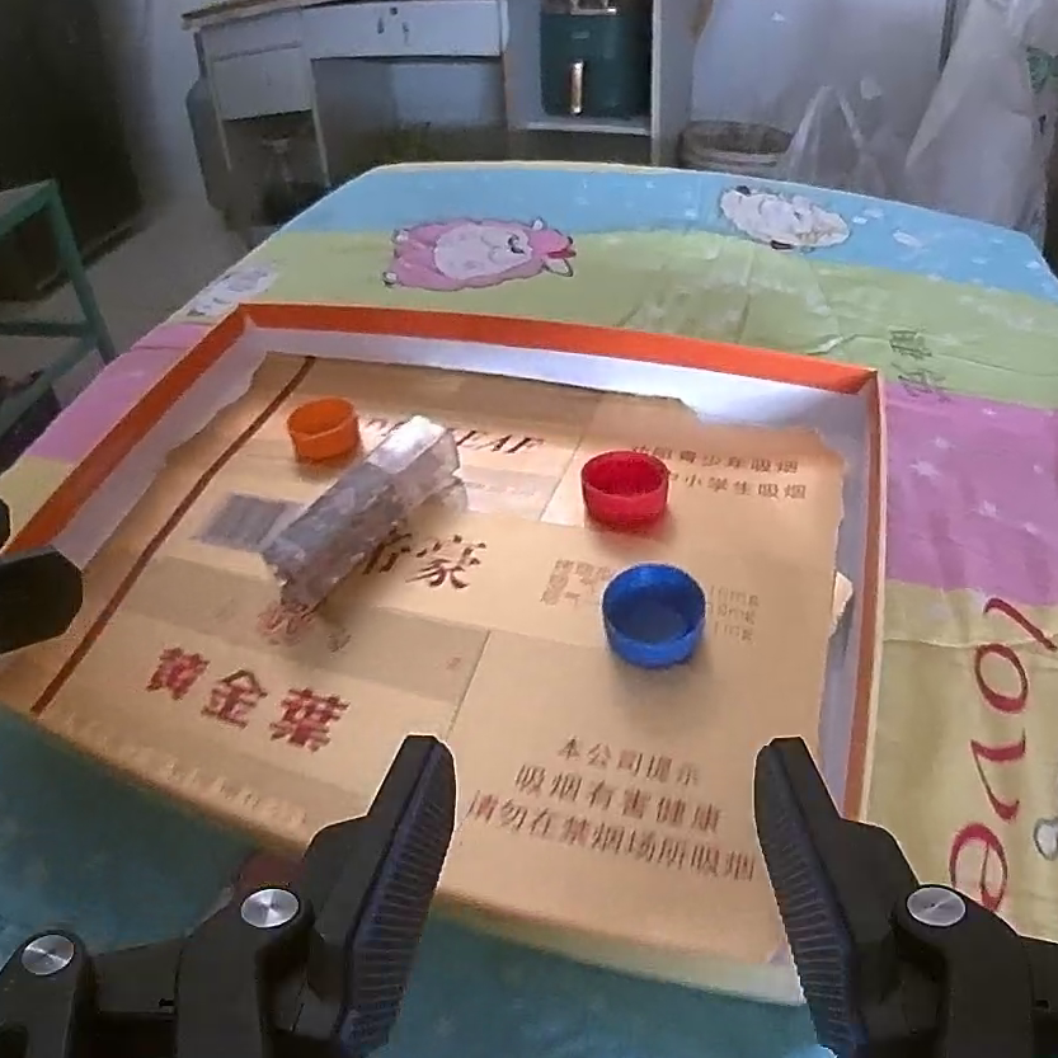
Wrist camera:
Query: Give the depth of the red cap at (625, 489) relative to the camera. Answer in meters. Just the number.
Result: 0.279
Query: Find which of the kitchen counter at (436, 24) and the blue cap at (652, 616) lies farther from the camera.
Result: kitchen counter
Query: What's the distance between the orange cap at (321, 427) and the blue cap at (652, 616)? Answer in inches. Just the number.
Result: 6.8
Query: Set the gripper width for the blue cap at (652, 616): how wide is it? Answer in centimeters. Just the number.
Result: 3.1
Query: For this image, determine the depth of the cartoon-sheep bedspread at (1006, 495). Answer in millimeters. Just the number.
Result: 291
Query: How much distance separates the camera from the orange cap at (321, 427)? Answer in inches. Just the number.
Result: 12.4
